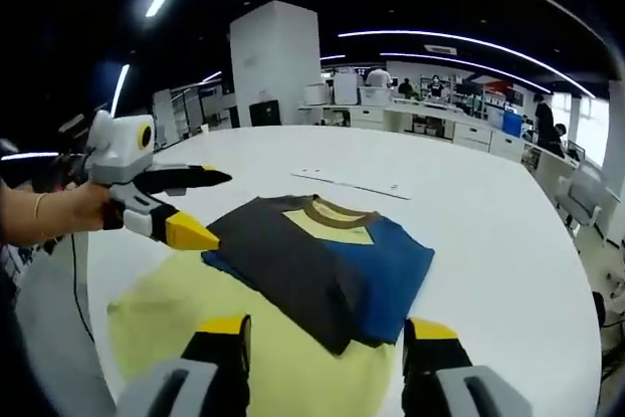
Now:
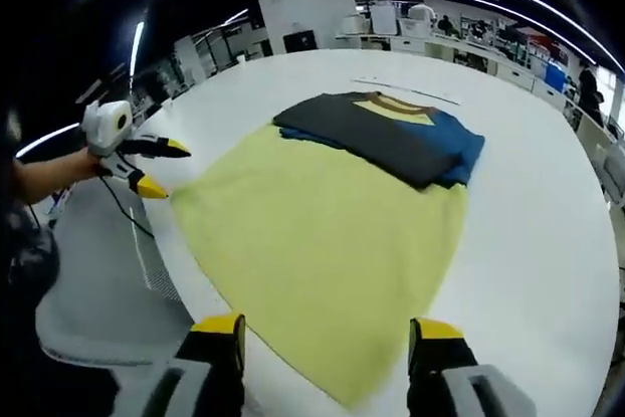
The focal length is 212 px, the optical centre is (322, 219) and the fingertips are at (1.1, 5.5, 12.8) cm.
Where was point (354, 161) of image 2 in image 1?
[268, 309]
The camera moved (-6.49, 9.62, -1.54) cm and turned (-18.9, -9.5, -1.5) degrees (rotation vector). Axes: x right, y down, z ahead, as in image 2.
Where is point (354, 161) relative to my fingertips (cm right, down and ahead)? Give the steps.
In image 1: (268, 309)
Lens distortion: too large to triangulate
Estimated depth: about 25.4 cm
Right of the camera: about 3.9 cm
Down from the camera: about -7.2 cm
From the fingertips = (right, down, depth) - fingertips = (3.9, -7.2, 25.4) - (1.1, 5.5, 12.8) = (2.8, -12.7, 12.6) cm
Is that point where the fingertips would close? no
